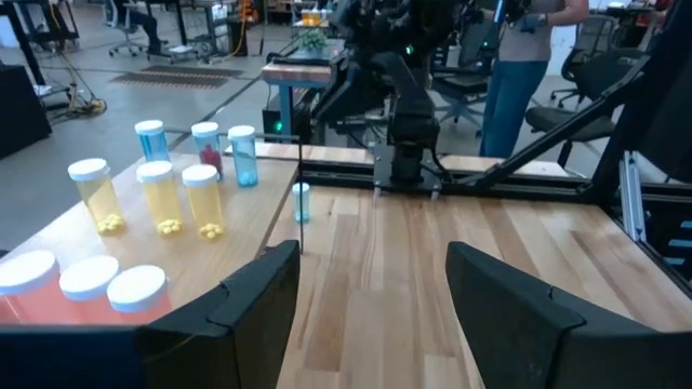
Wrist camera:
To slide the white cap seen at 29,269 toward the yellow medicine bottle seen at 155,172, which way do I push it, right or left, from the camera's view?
right
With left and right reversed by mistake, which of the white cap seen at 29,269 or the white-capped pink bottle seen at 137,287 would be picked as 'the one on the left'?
the white-capped pink bottle
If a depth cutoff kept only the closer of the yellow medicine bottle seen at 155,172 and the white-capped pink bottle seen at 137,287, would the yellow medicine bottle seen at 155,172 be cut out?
yes
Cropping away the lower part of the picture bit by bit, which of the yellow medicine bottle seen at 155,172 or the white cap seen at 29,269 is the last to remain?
the yellow medicine bottle
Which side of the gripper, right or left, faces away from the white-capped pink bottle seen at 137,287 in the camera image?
right
